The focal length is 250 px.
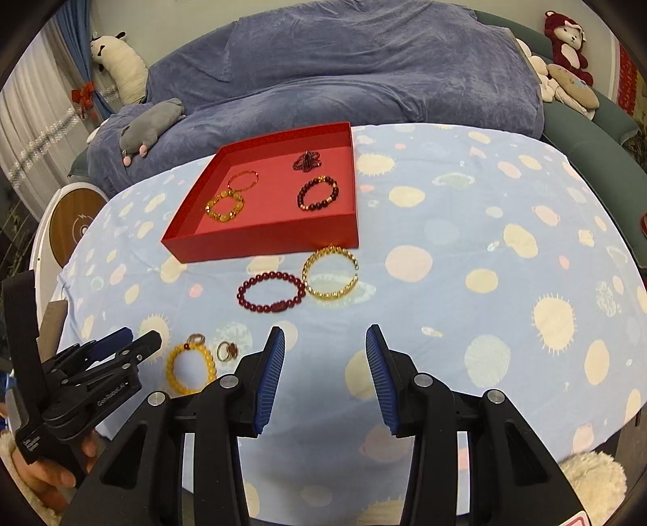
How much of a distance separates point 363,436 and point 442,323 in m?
0.116

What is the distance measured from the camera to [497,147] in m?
0.352

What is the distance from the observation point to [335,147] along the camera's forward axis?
1.311 feet

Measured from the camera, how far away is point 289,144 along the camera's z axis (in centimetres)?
39.7

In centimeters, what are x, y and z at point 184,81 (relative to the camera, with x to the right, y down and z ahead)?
(-85.3, -116.2, 101.1)

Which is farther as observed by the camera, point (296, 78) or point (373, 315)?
point (296, 78)

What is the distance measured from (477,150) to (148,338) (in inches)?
21.08

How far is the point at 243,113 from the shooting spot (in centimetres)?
81.9

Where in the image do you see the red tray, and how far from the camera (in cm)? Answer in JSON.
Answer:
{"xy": [263, 241], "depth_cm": 26.1}

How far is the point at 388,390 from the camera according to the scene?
0.079m

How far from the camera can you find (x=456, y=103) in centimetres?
67.5

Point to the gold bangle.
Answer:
(330, 273)

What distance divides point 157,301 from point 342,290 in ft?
0.785

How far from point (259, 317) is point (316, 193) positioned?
0.186 meters

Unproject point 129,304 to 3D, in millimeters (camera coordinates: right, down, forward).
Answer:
(-285, 47, 282)

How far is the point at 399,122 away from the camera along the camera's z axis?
0.765m

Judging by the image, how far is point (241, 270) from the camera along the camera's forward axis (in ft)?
0.909

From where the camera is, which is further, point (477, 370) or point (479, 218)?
point (479, 218)

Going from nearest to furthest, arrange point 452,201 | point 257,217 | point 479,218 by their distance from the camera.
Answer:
1. point 479,218
2. point 452,201
3. point 257,217
